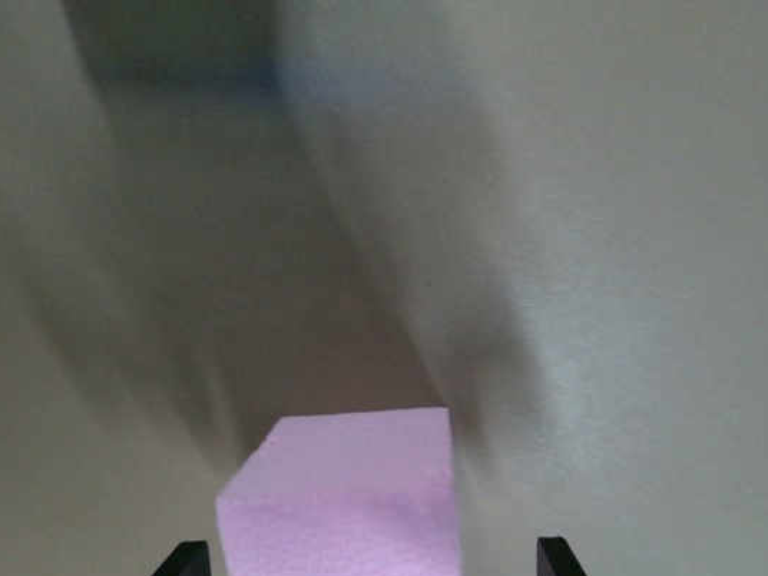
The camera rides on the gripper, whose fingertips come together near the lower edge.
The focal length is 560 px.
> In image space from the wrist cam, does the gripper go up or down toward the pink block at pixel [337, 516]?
up
